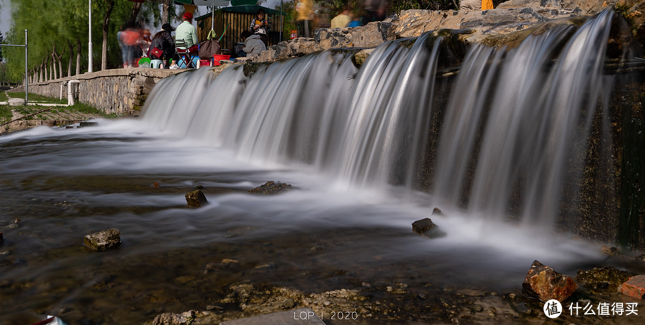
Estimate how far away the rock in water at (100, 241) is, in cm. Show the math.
Endpoints: (84, 244), (120, 236)
Physical size ≈ 19.2 cm
Size in the image = √((120 − 84)² + (244 − 236)²) = 37 px
Focal length ≈ 480 px
Depth = focal length × physical size / size in the image = 480 × 19.2 / 37 = 249.1 cm
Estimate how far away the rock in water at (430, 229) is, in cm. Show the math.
Endpoints: (411, 223), (445, 235)
Physical size ≈ 21.9 cm
Size in the image = √((445 − 411)² + (235 − 223)²) = 36 px
Depth = focal length × physical size / size in the image = 480 × 21.9 / 36 = 292.0 cm
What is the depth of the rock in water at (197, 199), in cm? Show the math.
Endpoints: (186, 205), (206, 199)
Physical size ≈ 15.2 cm
Size in the image = √((206 − 186)² + (205 − 199)²) = 21 px
Depth = focal length × physical size / size in the image = 480 × 15.2 / 21 = 347.4 cm
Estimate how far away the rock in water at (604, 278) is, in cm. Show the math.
Endpoints: (577, 272), (627, 280)
Physical size ≈ 22.8 cm
Size in the image = √((627 − 577)² + (280 − 272)²) = 51 px
Depth = focal length × physical size / size in the image = 480 × 22.8 / 51 = 214.6 cm
